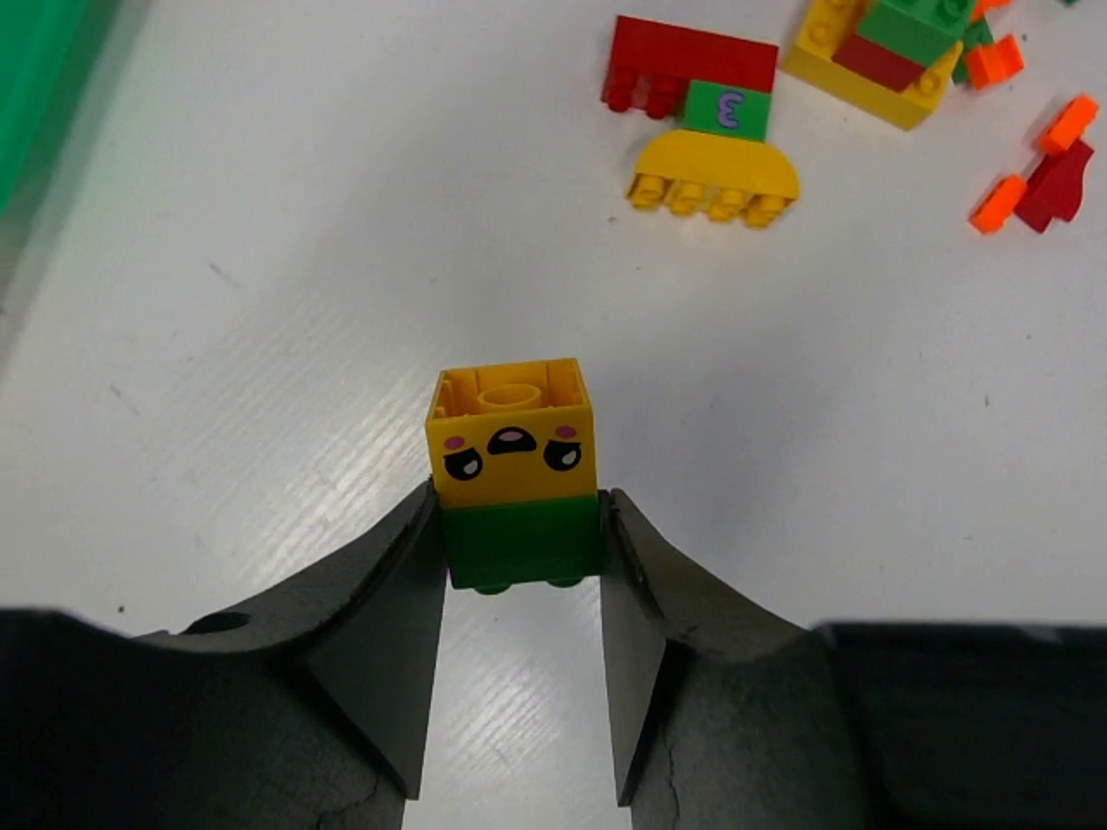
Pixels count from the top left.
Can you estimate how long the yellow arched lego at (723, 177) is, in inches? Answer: 2.5 inches
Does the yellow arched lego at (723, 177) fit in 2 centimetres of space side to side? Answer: no
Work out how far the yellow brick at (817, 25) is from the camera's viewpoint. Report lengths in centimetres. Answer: 26.8 centimetres
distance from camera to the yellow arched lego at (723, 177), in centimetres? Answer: 25.4 centimetres
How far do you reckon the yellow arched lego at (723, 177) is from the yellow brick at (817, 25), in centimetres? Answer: 8.0 centimetres
